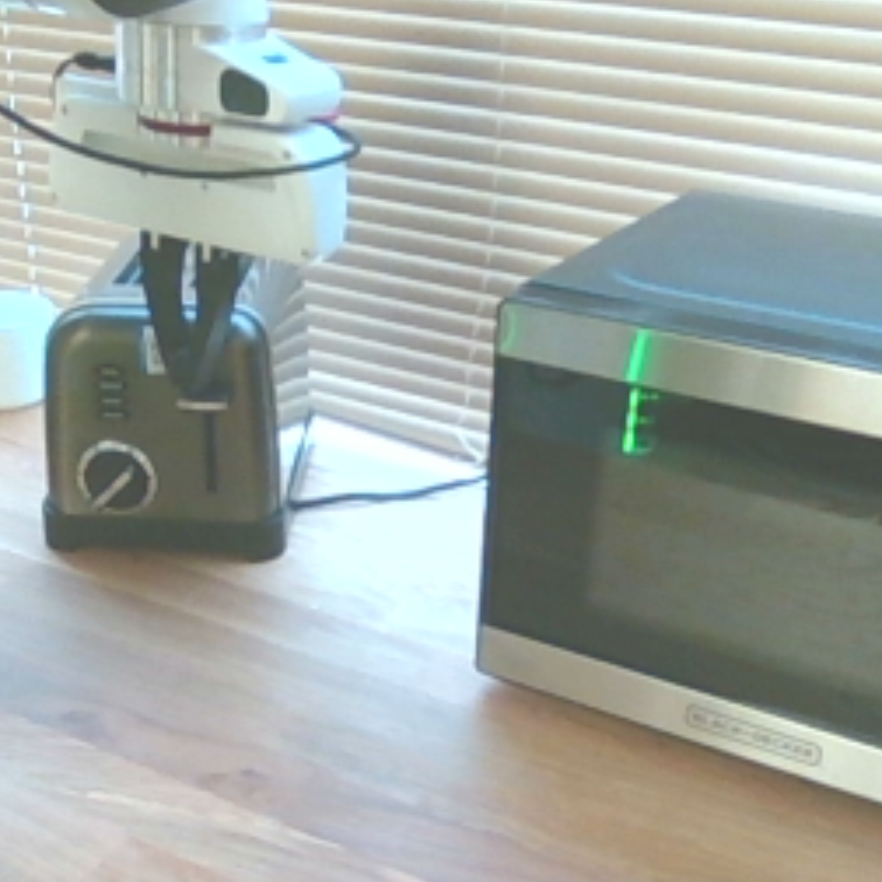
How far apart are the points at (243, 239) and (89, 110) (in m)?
0.125
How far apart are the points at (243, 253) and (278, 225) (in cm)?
4.5
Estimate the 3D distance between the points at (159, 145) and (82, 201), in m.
0.072
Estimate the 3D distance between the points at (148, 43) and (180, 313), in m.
0.170
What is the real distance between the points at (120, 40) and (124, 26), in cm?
1.0
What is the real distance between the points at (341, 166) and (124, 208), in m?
0.145
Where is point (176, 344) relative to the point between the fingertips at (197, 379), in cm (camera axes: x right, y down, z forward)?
-1.2, -2.0, -1.1
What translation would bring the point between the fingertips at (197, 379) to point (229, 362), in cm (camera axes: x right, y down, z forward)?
2.1, -0.9, -1.3
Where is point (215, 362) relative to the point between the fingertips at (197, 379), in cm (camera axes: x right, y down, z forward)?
1.4, -0.6, -2.7
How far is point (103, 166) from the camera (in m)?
0.839
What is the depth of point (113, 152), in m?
0.831
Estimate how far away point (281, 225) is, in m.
0.790
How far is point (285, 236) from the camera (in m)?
0.791
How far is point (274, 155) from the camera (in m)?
0.774
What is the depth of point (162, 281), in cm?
86.0
